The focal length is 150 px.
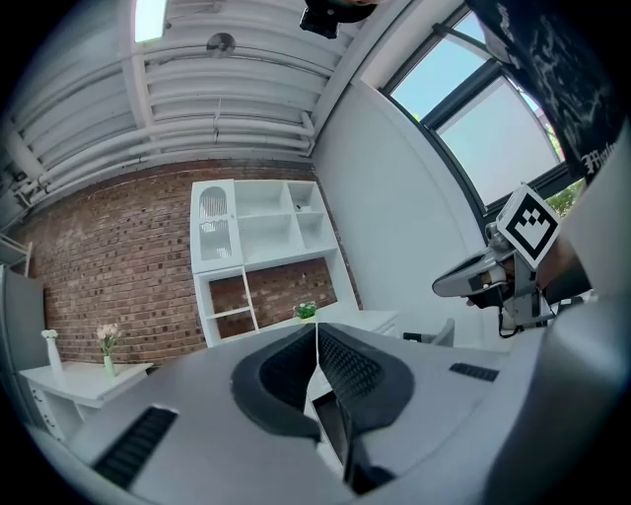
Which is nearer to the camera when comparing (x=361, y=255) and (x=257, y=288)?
(x=257, y=288)

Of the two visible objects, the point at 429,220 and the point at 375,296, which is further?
the point at 375,296

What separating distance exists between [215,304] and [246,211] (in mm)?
775

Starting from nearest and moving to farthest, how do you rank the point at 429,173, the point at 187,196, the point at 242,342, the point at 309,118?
the point at 242,342 → the point at 429,173 → the point at 187,196 → the point at 309,118

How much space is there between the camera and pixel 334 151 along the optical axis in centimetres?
148.6

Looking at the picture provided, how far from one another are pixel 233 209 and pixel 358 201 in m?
1.083

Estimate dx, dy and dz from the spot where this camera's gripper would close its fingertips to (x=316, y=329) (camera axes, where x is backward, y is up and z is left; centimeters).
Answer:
(0.9, -0.4, 0.7)

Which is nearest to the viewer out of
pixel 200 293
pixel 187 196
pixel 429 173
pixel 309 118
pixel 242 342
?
pixel 242 342

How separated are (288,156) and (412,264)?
179.9 cm

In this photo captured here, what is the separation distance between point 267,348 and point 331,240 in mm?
1136

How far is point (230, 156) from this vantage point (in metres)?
1.342

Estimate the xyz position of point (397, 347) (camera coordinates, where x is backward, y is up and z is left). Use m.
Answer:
(-0.066, -0.052, -0.044)

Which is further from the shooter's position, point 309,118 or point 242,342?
point 309,118

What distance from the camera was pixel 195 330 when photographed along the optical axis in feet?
2.689

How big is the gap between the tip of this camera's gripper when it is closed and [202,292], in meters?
0.902

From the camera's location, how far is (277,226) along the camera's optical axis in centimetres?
120.6

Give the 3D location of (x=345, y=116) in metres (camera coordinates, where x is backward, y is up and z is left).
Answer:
(-1.232, 1.416, -0.321)

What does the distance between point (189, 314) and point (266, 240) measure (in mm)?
822

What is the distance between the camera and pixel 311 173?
177.3 cm

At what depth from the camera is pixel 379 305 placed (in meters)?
1.328

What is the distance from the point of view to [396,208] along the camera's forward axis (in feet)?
3.439

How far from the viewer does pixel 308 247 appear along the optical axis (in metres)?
1.320

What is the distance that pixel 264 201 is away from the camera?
1267mm

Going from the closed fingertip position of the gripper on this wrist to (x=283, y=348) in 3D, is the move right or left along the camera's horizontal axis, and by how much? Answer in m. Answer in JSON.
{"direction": "left", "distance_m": 0.025}

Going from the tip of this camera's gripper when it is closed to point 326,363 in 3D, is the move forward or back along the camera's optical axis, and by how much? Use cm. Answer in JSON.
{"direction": "back", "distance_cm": 2.1}

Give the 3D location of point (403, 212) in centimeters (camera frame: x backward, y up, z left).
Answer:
(-100.5, 29.3, -66.8)

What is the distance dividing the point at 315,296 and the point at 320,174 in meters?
1.469
